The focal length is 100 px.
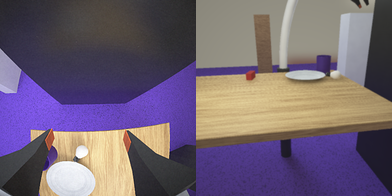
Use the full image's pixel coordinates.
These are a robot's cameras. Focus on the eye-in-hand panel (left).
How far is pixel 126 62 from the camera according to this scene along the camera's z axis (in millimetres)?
380

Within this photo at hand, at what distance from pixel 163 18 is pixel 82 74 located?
0.397 metres

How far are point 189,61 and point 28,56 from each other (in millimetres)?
659

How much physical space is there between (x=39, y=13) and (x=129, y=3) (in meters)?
0.195

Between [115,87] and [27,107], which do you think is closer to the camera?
[115,87]

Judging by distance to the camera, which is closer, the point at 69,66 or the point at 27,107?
the point at 69,66

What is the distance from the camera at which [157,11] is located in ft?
0.493

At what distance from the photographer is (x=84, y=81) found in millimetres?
543

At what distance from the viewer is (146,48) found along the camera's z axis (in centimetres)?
29.1

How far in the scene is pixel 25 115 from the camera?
3.533ft

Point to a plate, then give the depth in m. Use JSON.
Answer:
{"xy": [70, 179], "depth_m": 0.372}

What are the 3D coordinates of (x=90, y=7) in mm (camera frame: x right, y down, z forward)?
(-12, -188, 155)

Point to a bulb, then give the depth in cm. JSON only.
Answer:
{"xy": [80, 152], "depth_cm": 37.2}

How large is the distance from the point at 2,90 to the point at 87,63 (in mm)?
1377

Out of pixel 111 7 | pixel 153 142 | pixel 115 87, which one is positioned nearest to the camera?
pixel 111 7

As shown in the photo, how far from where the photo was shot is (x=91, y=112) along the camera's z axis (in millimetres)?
1191

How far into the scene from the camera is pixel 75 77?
49.1 centimetres

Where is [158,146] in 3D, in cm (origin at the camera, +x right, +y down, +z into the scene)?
(33.6, 26.6, 46.1)

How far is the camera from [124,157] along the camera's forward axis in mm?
431
